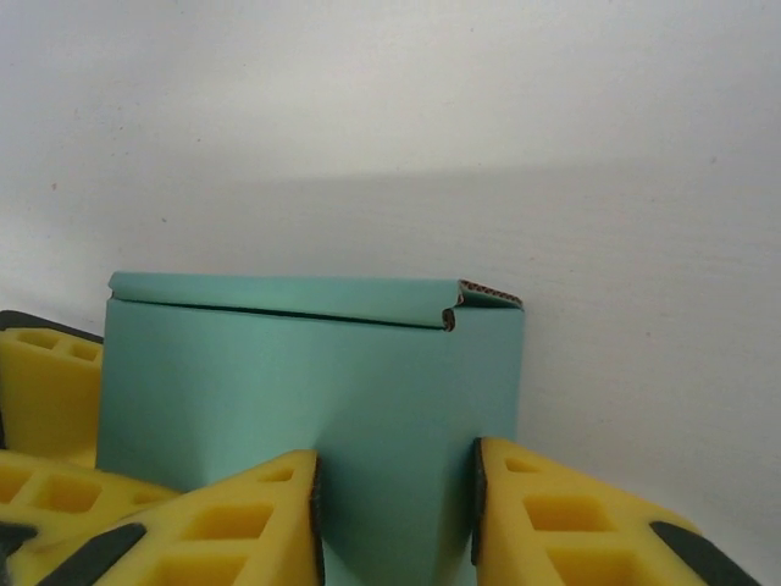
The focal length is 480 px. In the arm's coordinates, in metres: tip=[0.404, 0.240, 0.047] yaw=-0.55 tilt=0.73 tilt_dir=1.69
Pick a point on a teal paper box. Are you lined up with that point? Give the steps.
Teal paper box: pixel (232, 372)
Going straight down, the gripper lands at: (398, 473)
Error right in the image ≈ -0.030 m
Error up in the image ≈ 0.020 m
Image right, in the arm's axes = (cos(yaw), sin(yaw)) = (cos(-0.55), sin(-0.55)) = (0.853, -0.523)
Image up, in the arm's axes = (-sin(yaw), cos(yaw)) = (0.523, 0.853)
Move = error right · image right + error up · image up = -0.030 · (0.853, -0.523) + 0.020 · (0.523, 0.853) = (-0.015, 0.033) m
New position = tip + move = (0.404, 0.240) + (-0.015, 0.033) = (0.389, 0.273) m
Length of the move = √((-0.015)² + 0.033²) = 0.036 m
Lined up (within 0.02 m)? 0.036 ≥ 0.02, so no
